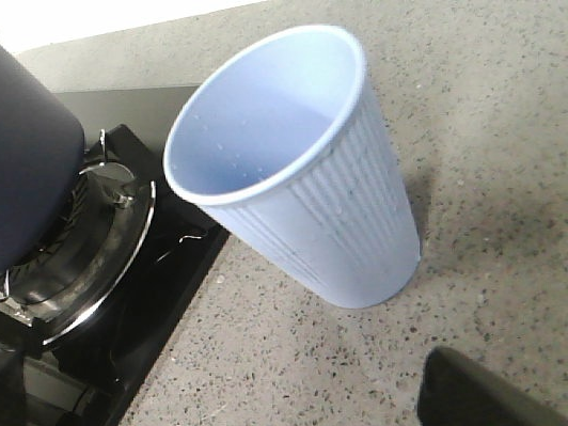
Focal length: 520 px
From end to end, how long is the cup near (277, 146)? 11.0 cm
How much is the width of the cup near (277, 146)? 7.0 cm
